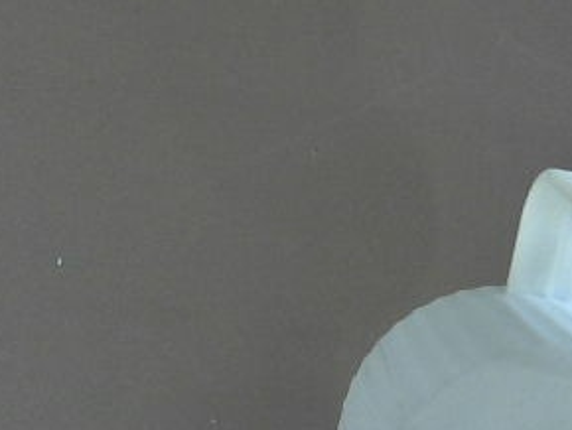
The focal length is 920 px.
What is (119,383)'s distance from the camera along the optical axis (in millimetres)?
272

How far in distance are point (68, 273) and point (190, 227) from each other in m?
0.04

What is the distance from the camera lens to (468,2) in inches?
9.79

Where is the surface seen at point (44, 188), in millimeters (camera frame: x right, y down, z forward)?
(-69, -8, 264)

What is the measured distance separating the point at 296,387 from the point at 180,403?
3.4 centimetres

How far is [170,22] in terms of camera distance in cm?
25.4

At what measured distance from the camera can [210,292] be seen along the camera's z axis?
266 millimetres

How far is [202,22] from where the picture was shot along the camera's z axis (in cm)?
25.3

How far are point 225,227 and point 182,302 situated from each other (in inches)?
0.99

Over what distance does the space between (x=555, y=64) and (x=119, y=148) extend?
0.408 feet

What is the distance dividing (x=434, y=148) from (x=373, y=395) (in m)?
0.07

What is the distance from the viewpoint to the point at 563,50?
249 mm

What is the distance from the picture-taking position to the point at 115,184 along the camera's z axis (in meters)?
0.26

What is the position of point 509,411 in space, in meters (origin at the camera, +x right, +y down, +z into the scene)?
(0.042, 0.037, 0.178)

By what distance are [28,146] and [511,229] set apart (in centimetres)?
13.9

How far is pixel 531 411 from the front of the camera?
175 mm

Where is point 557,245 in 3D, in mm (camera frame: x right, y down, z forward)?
(76, 8, 258)

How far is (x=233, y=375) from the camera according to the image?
0.883 feet

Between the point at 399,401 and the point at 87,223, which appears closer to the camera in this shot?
the point at 399,401

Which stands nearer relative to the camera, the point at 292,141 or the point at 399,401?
the point at 399,401

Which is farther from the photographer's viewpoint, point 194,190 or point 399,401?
point 194,190
